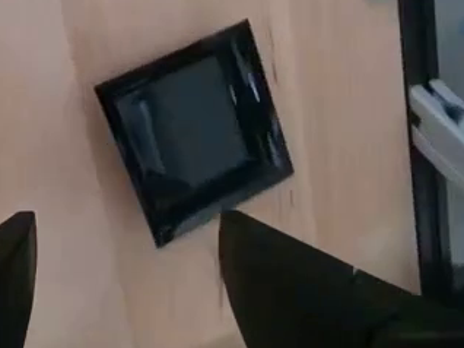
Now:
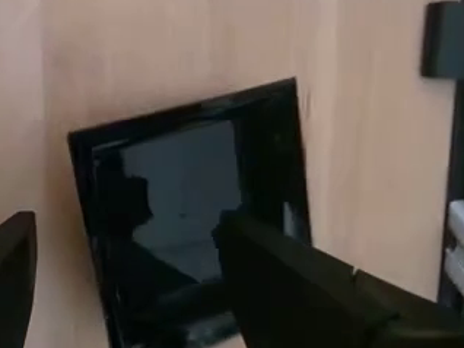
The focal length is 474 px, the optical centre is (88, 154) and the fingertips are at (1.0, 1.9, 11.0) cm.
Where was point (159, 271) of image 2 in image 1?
[178, 186]
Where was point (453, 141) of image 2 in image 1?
[402, 40]
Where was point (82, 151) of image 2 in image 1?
[107, 98]
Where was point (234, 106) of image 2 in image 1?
[209, 47]
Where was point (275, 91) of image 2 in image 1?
[235, 31]
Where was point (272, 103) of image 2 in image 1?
[235, 41]
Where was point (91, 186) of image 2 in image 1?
[120, 121]
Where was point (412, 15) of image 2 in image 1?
out of view
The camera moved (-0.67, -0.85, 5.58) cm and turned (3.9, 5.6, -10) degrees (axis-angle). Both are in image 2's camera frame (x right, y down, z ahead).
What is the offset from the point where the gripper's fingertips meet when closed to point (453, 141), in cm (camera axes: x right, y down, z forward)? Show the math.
In image 1: (402, 40)
Lens distortion: small
Without the rotation = (402, 40) rotated by (-3.9, -5.6, 10) degrees = (348, 127)
Disparity in x = 348 - 453 = -105 px
Pixels from centre = 348 - 88 = 260 px
Depth = (focal length · move right - pixels from centre · move ahead) / disparity = (474 · (-0.67) - 260 · 5.58) / (-105) = (-317.58 - 1450.8) / (-105) = -1768.38 / (-105) = 16.8 cm
Right of the camera ≈ 13.1 cm
Down from the camera ≈ -0.5 cm
From the fingertips = (right, down, depth) - fingertips = (13.1, -0.5, 16.8) - (1.0, 1.9, 11.0) = (12.1, -2.4, 5.8) cm
If I closed now, would that point be between the fingertips? no
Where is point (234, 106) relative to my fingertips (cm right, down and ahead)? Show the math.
In image 1: (209, 47)
Lens distortion: small
Without the rotation = (209, 47) rotated by (-3.9, -5.6, 10) degrees = (173, 100)
Disparity in x = 173 - 234 = -61 px
Pixels from centre = 173 - 88 = 85 px
Depth = (focal length · move right - pixels from centre · move ahead) / disparity = (474 · (-0.67) - 85 · 5.58) / (-61) = (-317.58 - 474.3) / (-61) = -791.88 / (-61) = 13.0 cm
Right of the camera = (x - centre x) · depth / focal length = (234 - 88) · 13.0 / 474 = 4.0 cm
Down from the camera = (y - centre y) · depth / focal length = (106 - 154) · 13.0 / 474 = -1.3 cm
From the fingertips = (right, down, depth) - fingertips = (4.0, -1.3, 13.0) - (1.0, 1.9, 11.0) = (3.0, -3.2, 2.0) cm
If I closed now, would that point be between the fingertips? no
